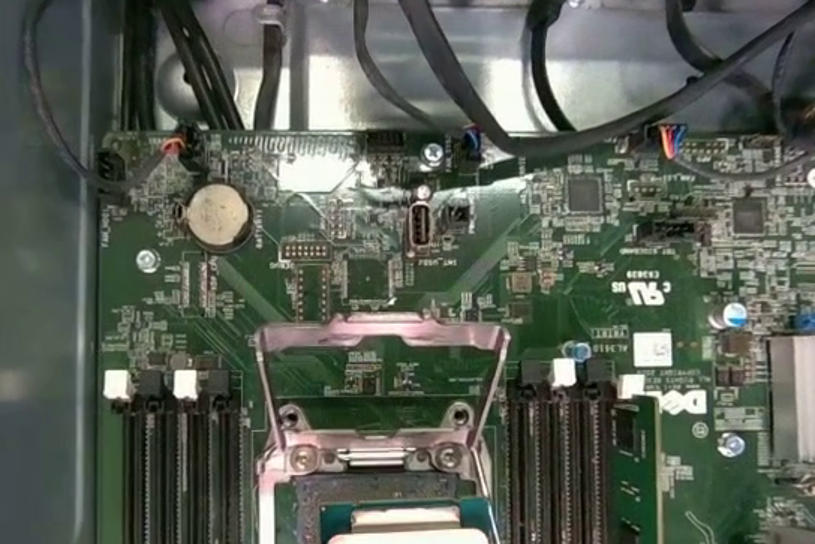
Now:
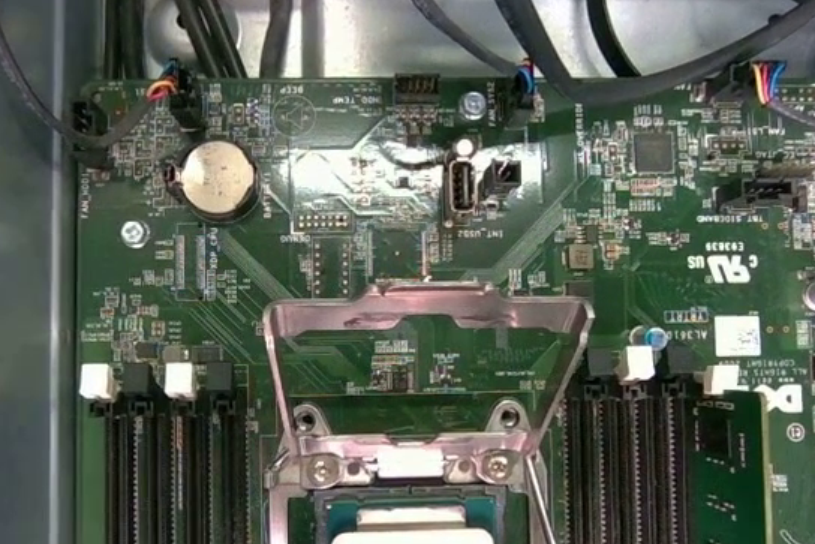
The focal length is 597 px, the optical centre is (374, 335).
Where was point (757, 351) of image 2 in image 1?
[669, 362]
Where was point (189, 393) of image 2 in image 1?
[193, 394]
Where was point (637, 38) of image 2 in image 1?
[575, 94]
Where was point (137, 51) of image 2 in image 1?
[149, 102]
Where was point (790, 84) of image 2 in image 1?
[699, 139]
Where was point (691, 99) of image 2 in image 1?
[616, 151]
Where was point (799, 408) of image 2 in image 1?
[703, 410]
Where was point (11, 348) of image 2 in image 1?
[48, 357]
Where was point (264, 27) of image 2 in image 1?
[258, 82]
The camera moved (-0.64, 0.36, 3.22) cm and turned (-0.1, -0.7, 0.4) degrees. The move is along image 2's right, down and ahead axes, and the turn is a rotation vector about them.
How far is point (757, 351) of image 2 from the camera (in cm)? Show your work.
Match in image 1: (669, 362)
Lens distortion: small
With the camera's turn undone = (669, 362) rotated by (0.1, 0.7, -0.4) degrees = (678, 359)
Shift in x = 678 - 757 = -79 px
Pixels from centre = 678 - 374 = 304 px
Depth = (focal length · move right - pixels from centre · move ahead) / shift = (597 · (-0.64) - 304 · 3.22) / (-79) = (-382.08 - 978.88) / (-79) = -1360.96 / (-79) = 17.2 cm
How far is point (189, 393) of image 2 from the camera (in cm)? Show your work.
Match in image 1: (193, 394)
Lens distortion: small
With the camera's turn undone = (193, 394) rotated by (0.1, 0.7, -0.4) degrees = (201, 394)
Shift in x = 201 - 189 = 12 px
Pixels from centre = 201 - 374 = -173 px
Depth = (focal length · move right - pixels from centre · move ahead) / shift = (597 · (-0.64) - (-173) · 3.22) / 12 = (-382.08 - (-557.06)) / 12 = 174.98 / 12 = 14.6 cm
